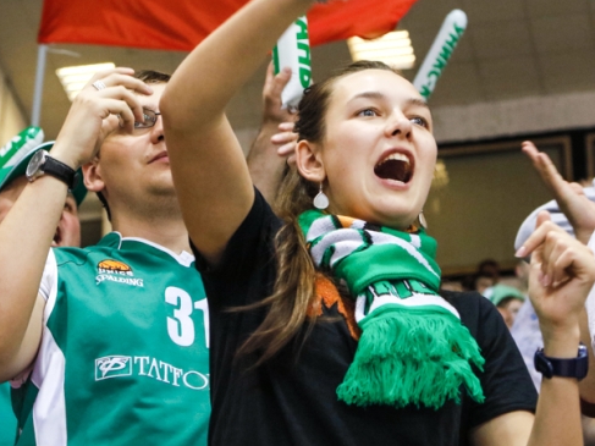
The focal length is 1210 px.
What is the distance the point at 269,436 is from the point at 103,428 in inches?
15.6

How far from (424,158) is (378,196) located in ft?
0.39

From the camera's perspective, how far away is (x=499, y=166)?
10.2 metres

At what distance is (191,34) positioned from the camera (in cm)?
508

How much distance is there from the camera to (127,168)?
7.63 feet

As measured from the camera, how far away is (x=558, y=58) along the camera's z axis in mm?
9532

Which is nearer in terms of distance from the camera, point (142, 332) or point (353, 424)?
point (353, 424)

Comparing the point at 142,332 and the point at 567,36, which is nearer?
the point at 142,332

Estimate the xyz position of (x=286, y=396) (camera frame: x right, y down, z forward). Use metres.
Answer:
(-0.02, 0.24, 1.69)

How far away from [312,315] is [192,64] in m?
0.40

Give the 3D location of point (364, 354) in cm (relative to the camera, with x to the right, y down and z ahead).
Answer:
(9, 18, 164)

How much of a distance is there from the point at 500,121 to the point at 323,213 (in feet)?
27.7

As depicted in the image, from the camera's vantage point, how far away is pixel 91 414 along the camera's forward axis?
1957mm

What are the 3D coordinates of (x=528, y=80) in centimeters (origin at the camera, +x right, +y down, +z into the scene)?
(188, -116, 988)

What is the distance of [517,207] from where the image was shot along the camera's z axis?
32.6 ft

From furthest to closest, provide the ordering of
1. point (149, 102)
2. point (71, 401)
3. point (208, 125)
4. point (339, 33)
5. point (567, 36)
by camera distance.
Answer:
point (567, 36)
point (339, 33)
point (149, 102)
point (71, 401)
point (208, 125)

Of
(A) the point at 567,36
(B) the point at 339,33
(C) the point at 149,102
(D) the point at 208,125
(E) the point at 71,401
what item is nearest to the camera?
(D) the point at 208,125

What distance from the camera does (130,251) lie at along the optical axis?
2249 millimetres

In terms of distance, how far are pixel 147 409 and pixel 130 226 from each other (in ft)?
1.53

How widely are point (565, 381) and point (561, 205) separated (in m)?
1.41

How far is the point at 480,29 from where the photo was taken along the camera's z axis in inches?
356

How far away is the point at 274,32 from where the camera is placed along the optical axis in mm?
1556

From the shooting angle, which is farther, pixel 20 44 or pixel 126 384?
pixel 20 44
